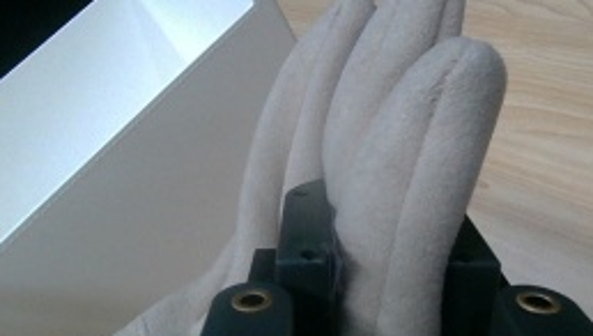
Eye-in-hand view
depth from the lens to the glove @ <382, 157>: 8.3 centimeters
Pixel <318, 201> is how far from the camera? 9.6 centimeters
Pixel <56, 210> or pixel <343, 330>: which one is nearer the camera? pixel <343, 330>
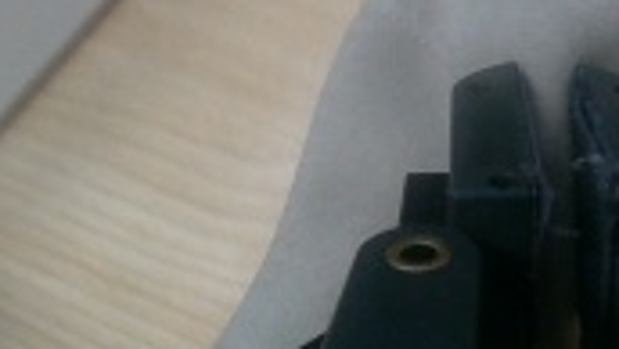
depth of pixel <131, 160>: 26.5 centimeters
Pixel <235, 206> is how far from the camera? 24.1 centimeters
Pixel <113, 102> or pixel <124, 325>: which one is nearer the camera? pixel <124, 325>
